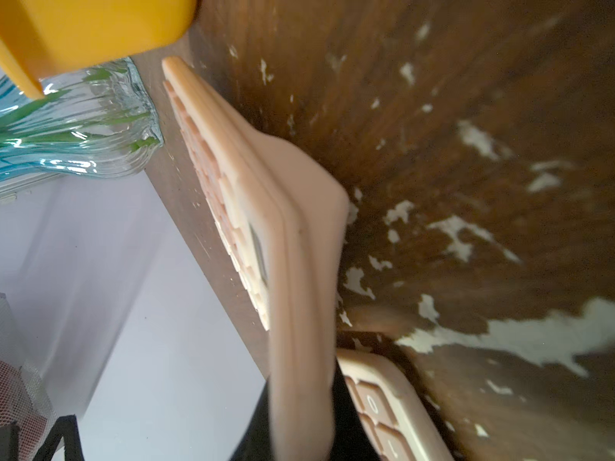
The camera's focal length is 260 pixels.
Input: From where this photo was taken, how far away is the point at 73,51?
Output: The camera is 0.086 m from the point at 73,51.
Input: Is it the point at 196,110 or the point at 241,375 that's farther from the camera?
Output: I'd go with the point at 241,375.
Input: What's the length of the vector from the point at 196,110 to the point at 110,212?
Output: ~0.589 m
